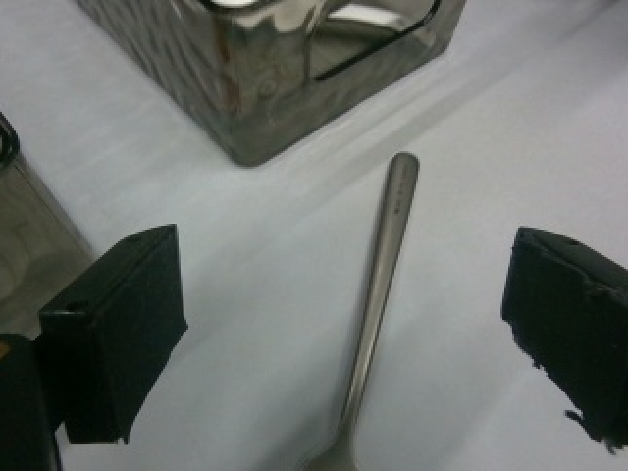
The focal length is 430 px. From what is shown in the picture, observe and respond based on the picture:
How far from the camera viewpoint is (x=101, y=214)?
0.177 metres

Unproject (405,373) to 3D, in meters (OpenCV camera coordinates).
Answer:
(0.032, 0.049, 0.152)

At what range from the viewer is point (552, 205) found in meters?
0.196

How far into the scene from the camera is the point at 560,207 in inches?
7.70

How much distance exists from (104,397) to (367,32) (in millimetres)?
229

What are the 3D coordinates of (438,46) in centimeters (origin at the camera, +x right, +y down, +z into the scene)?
(6.8, -10.4, 23.5)

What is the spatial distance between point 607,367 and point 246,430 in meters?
0.106

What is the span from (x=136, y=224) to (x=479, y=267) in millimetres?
143

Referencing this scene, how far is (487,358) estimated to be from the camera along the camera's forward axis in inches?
6.18

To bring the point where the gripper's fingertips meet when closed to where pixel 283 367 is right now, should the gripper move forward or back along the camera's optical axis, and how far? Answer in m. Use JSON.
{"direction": "forward", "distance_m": 0.036}

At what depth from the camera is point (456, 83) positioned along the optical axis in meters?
0.234

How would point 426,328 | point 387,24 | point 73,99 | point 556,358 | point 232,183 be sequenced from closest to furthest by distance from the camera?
1. point 556,358
2. point 426,328
3. point 232,183
4. point 73,99
5. point 387,24

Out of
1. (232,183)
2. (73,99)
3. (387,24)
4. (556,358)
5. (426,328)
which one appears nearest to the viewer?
(556,358)

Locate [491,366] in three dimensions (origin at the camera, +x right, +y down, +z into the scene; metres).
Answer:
(0.064, 0.047, 0.155)

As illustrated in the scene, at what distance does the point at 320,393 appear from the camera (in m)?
0.146

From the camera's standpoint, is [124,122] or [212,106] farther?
[124,122]

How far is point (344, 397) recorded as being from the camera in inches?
5.75

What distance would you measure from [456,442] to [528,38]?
0.779ft

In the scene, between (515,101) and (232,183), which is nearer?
(232,183)

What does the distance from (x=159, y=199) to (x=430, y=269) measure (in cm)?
11.8

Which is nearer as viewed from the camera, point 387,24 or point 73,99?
point 73,99

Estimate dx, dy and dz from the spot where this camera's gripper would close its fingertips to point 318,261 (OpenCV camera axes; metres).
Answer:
(-0.005, 0.003, 0.059)

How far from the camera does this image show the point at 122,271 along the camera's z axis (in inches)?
3.02

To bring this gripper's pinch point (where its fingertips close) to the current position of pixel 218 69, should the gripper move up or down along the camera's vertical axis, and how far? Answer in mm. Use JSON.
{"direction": "up", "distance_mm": 68}

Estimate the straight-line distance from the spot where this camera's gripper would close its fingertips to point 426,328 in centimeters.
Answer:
6.5

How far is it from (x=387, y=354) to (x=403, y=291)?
26mm

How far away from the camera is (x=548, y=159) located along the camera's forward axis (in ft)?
0.688
